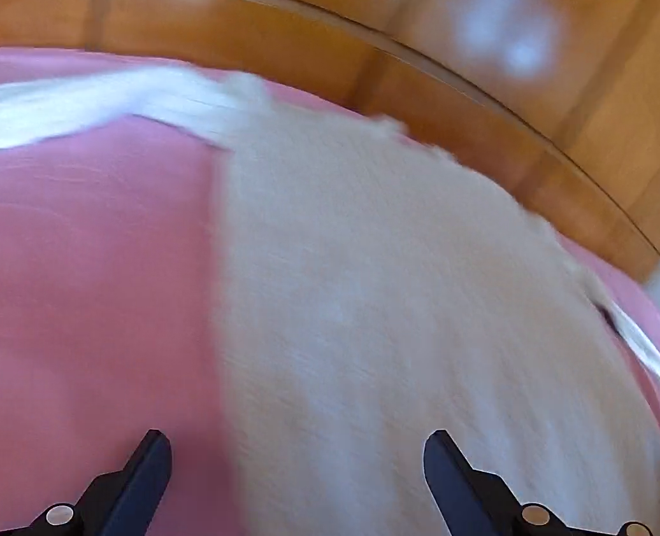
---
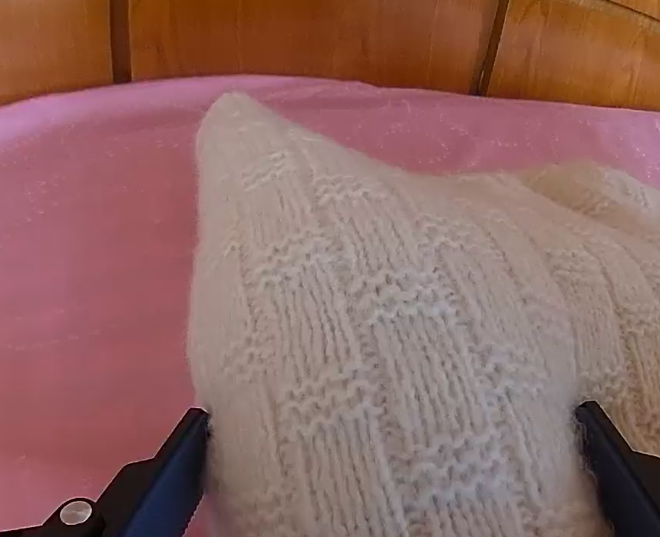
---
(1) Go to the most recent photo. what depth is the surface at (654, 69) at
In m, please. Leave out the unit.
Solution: 0.550
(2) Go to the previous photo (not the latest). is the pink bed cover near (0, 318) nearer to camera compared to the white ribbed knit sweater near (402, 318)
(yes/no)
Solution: yes
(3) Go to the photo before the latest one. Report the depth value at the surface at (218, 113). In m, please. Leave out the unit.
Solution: 0.330
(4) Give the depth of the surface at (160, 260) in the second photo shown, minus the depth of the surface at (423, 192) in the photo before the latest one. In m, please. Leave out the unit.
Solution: -0.164
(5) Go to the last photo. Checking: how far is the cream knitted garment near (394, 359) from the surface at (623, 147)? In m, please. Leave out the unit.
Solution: 0.433
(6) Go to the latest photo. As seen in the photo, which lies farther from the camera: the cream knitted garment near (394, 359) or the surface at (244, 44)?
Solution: surface at (244, 44)
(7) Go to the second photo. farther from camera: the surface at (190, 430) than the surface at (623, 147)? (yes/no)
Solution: no
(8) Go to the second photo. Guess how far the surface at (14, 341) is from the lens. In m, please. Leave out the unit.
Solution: 0.167
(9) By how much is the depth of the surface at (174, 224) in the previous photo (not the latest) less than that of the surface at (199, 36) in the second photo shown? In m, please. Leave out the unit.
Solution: 0.193
